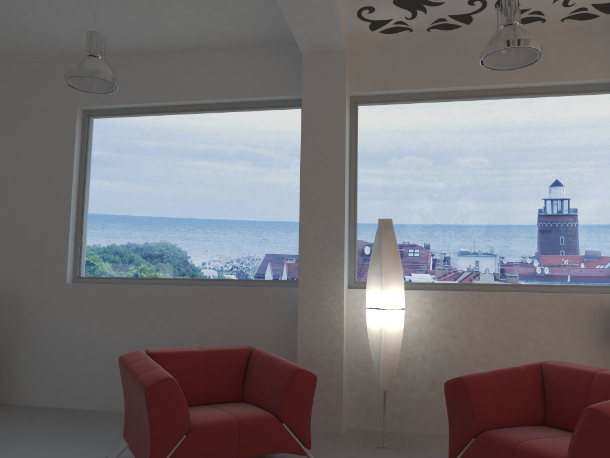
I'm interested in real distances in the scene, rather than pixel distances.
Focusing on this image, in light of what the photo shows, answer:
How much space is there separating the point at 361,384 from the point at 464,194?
1909 millimetres

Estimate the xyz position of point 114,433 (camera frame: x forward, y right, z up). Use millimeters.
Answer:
(4313, -1559, -1666)

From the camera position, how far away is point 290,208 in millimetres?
5014

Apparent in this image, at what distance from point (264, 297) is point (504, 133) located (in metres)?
2.61

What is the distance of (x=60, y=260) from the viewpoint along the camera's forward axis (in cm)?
529

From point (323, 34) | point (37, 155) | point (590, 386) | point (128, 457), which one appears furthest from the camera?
point (37, 155)

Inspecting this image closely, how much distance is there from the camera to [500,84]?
15.2 ft

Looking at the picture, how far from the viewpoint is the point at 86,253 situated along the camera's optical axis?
538cm

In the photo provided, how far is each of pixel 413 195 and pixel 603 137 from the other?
167 centimetres

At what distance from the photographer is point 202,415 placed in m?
3.36

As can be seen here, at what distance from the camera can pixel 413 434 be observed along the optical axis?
4432 millimetres

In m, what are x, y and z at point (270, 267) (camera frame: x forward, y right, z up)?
(4.99, -0.32, -0.36)

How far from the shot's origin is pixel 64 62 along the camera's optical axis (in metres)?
5.52

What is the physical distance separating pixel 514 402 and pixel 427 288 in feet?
4.73

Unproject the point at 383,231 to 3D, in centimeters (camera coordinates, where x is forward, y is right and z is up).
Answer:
(428, 64, -2)

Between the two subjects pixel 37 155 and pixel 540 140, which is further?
pixel 37 155

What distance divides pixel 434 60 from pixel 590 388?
297cm

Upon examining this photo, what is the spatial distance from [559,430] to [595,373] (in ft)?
1.38

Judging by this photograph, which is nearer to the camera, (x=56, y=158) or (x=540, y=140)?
(x=540, y=140)

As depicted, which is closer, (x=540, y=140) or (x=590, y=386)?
(x=590, y=386)

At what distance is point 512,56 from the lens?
355cm

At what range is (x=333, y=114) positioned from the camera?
15.4ft

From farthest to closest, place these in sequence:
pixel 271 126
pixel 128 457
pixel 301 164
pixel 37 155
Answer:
1. pixel 37 155
2. pixel 271 126
3. pixel 301 164
4. pixel 128 457
